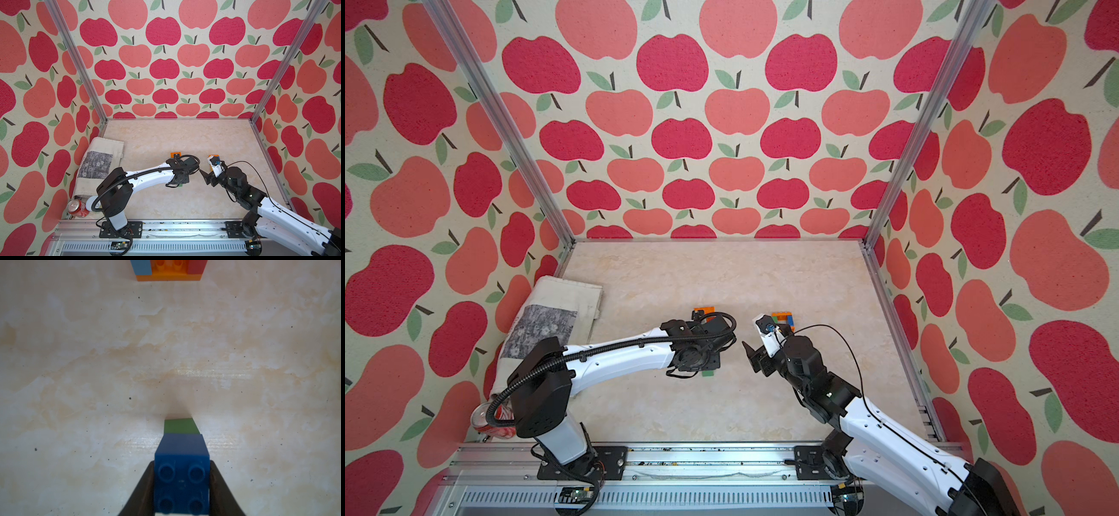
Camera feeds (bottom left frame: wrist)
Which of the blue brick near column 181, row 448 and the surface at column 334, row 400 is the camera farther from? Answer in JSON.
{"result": "surface at column 334, row 400"}

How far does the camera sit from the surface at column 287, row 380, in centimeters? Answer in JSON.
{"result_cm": 15.5}

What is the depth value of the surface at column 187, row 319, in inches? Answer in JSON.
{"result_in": 5.8}

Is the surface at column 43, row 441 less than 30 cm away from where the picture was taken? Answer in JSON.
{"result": true}

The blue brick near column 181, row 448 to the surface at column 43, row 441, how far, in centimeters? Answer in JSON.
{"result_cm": 15.6}

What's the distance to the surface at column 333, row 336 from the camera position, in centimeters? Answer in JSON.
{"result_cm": 15.0}

